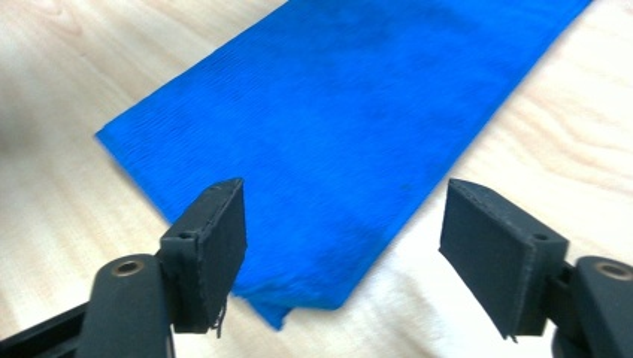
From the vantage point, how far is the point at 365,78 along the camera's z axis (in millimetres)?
190

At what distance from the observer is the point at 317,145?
0.562 ft

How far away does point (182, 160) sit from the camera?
175 millimetres

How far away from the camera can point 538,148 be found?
16.0 centimetres

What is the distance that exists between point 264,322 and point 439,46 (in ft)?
0.59

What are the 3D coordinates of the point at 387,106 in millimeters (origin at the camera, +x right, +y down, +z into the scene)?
(39, -40, 178)

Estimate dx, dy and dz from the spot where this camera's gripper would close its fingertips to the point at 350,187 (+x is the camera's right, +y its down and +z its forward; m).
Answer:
(0.008, -0.002, 0.045)

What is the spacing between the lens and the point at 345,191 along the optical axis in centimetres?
15.7

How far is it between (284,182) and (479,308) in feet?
0.33

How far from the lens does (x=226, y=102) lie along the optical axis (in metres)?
0.19

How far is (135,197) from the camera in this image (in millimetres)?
172

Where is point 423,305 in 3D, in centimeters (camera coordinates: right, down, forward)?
(4.4, 5.2, 13.2)

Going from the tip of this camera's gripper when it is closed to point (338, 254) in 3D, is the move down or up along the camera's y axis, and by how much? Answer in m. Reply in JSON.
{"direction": "down", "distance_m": 0.027}

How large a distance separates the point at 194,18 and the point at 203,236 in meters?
0.23

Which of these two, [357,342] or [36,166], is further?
[36,166]

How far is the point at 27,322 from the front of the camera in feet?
0.48

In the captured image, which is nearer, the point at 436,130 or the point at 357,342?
the point at 357,342

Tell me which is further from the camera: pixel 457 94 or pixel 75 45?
pixel 75 45

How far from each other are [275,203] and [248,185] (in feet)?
0.06

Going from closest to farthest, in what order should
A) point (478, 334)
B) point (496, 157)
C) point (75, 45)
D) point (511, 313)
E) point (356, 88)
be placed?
point (511, 313)
point (478, 334)
point (496, 157)
point (356, 88)
point (75, 45)

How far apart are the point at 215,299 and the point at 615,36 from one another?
255mm

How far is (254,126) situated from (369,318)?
11.4 cm

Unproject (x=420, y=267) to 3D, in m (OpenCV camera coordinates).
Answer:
(0.045, 0.038, 0.139)

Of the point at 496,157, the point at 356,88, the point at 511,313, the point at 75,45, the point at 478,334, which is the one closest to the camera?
the point at 511,313

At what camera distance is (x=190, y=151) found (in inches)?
6.99

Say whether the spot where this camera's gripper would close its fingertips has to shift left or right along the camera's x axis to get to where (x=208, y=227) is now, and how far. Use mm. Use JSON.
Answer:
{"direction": "left", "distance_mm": 32}

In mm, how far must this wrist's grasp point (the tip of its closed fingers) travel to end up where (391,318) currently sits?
58
